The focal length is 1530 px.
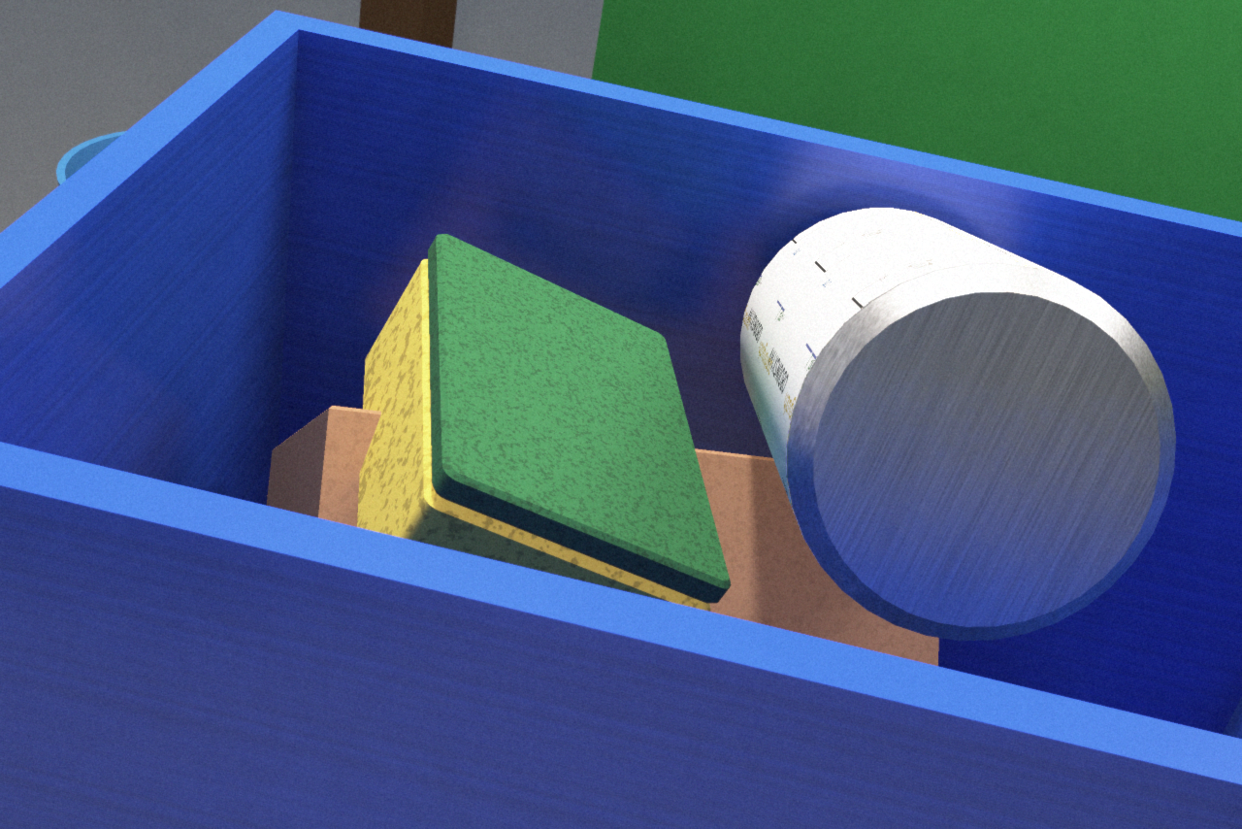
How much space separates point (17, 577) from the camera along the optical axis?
220 mm

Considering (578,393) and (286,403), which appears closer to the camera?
(578,393)

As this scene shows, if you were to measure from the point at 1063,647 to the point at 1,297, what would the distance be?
11.80 inches

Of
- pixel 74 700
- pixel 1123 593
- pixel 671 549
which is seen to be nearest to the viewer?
pixel 74 700

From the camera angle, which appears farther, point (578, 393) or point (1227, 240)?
point (1227, 240)

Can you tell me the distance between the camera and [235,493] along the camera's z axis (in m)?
0.409

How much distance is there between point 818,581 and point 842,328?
4.24 inches

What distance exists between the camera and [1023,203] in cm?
36.5

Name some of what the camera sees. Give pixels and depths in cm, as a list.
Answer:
- sponge (535, 434): 28.9 cm

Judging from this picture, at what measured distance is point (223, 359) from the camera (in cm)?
37.5

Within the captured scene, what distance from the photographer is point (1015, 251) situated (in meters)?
0.371

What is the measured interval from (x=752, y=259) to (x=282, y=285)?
4.96 inches

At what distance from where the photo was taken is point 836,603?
34.9cm

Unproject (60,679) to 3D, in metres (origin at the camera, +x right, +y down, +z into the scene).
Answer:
(-0.084, 0.040, 0.229)

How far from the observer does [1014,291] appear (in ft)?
0.819

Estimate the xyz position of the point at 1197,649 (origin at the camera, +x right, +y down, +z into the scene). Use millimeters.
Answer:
(159, 65, 422)

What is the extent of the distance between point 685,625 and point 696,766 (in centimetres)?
2.2

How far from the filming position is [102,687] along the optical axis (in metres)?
0.229
